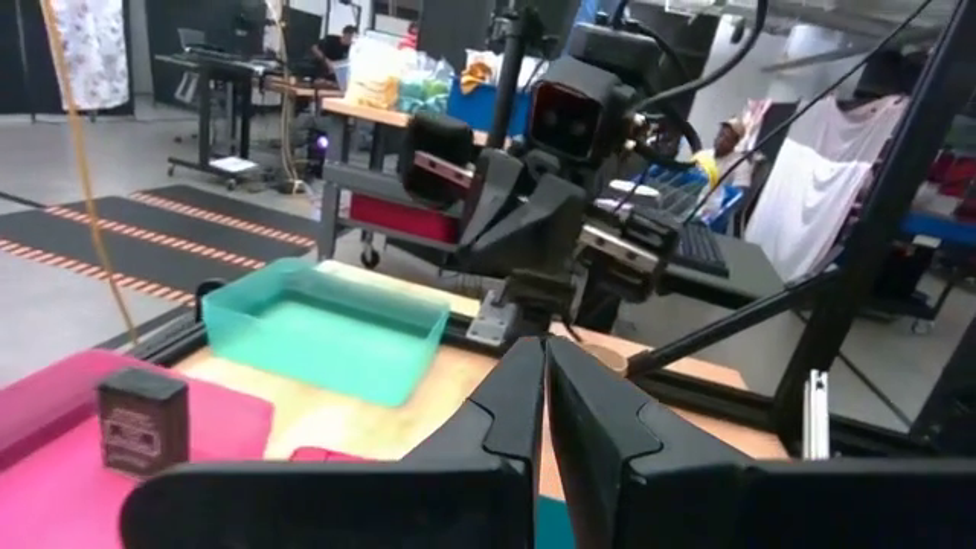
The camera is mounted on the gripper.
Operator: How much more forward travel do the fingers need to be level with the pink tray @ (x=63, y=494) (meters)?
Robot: 0.192 meters
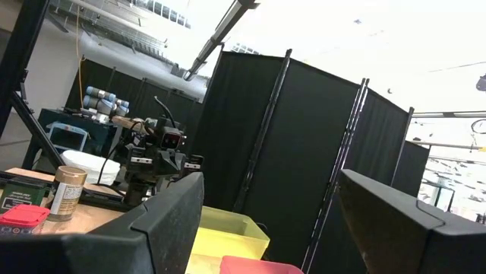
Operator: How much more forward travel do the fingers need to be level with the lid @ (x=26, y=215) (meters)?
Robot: 0.212 meters
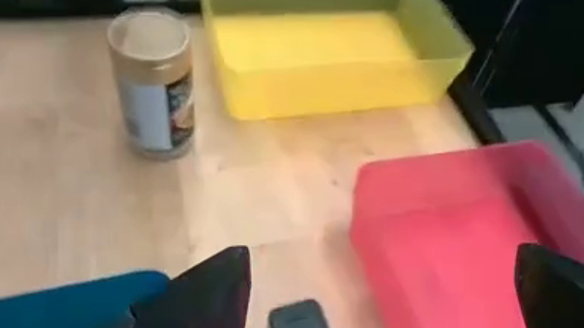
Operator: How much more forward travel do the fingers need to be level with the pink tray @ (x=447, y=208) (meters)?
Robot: 0.316 meters
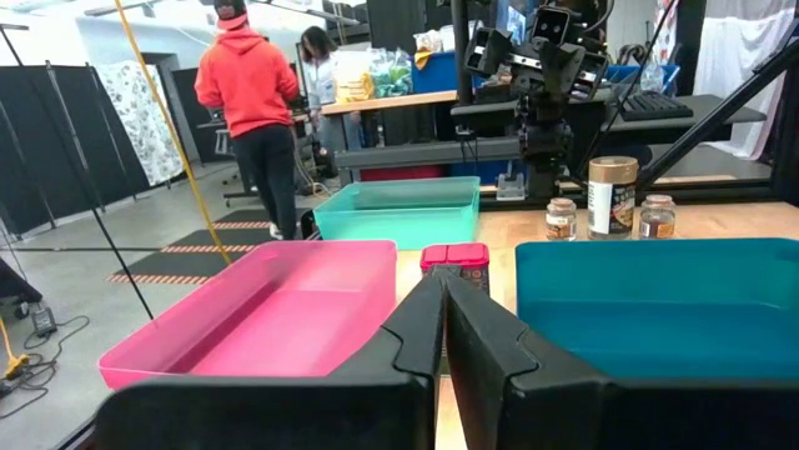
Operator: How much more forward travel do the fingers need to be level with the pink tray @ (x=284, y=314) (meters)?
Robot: 0.320 meters
